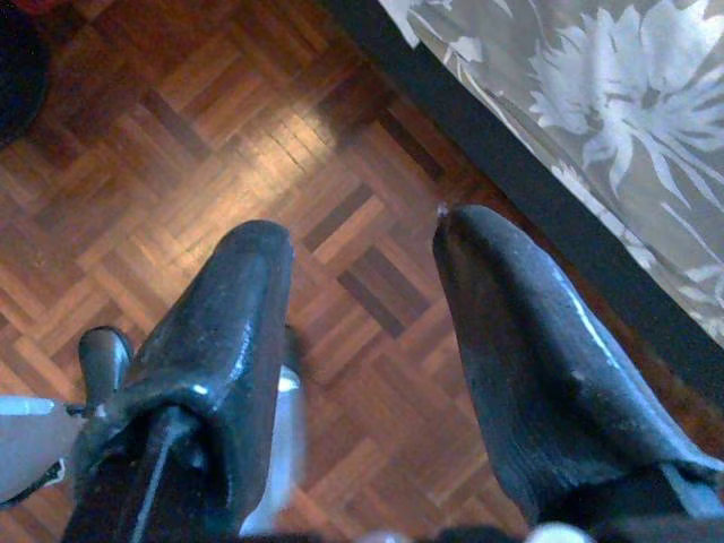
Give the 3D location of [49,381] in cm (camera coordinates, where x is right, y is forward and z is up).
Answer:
(-44.8, 65.7, -16.1)

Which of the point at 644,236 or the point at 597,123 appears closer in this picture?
the point at 597,123

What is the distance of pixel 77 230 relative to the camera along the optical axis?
0.646m

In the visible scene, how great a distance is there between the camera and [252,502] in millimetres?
69

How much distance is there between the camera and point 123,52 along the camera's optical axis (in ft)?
2.086

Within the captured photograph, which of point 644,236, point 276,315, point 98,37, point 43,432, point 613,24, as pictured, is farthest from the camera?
point 98,37

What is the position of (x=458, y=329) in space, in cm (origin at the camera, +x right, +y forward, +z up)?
(2.0, 9.1, -1.2)

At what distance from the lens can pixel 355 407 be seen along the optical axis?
688mm

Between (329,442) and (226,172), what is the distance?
0.428 metres

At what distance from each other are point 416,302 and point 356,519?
0.346 metres

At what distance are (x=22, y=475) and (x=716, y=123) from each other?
1.863 ft

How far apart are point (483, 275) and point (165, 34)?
0.717 meters

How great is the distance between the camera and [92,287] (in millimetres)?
654

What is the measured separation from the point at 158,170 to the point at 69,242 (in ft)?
0.535

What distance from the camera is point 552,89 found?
1.263ft

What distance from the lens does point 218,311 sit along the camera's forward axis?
0.062m

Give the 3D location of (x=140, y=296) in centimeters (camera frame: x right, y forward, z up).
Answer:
(-31.8, 66.1, -4.0)

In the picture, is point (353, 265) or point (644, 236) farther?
point (353, 265)

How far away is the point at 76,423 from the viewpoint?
419 millimetres

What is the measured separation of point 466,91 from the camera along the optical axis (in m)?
0.469

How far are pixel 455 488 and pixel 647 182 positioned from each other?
1.750 feet

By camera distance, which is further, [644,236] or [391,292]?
[391,292]

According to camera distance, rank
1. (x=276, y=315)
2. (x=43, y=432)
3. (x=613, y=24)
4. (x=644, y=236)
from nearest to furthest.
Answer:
1. (x=276, y=315)
2. (x=613, y=24)
3. (x=43, y=432)
4. (x=644, y=236)
